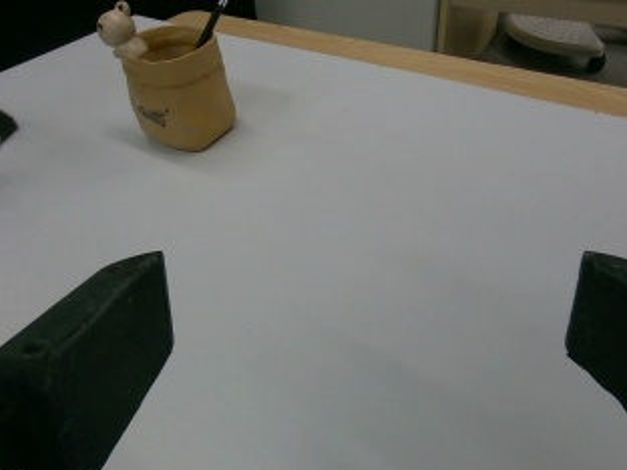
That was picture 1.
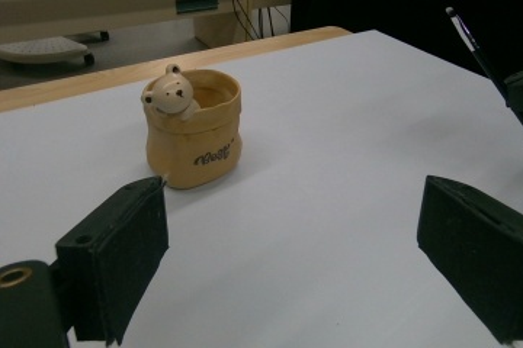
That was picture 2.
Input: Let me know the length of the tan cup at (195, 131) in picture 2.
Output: 0.101 m.
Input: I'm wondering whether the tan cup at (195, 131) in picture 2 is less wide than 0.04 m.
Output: No.
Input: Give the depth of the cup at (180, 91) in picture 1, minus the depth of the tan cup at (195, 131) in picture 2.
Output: 0.084 m.
